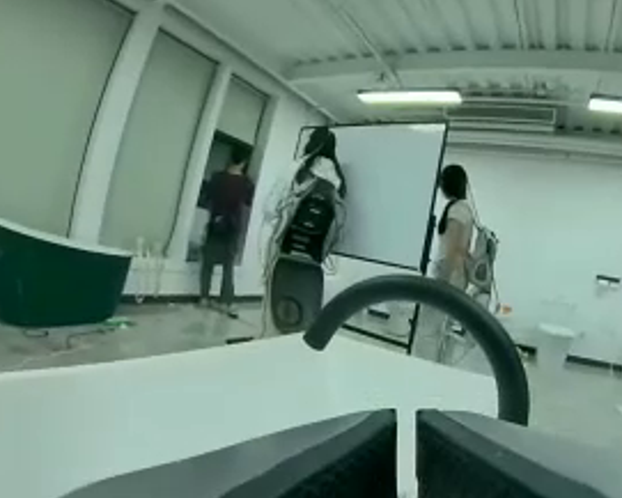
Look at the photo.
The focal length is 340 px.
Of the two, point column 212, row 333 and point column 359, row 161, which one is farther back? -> I think point column 212, row 333.
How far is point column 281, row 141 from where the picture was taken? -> 6.11 m from the camera.
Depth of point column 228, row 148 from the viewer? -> It's 5.57 m away.
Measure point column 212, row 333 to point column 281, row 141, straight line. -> About 3.59 m apart.
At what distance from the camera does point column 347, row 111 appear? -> Maybe 6.41 m.
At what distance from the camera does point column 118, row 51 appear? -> Its depth is about 4.02 m.
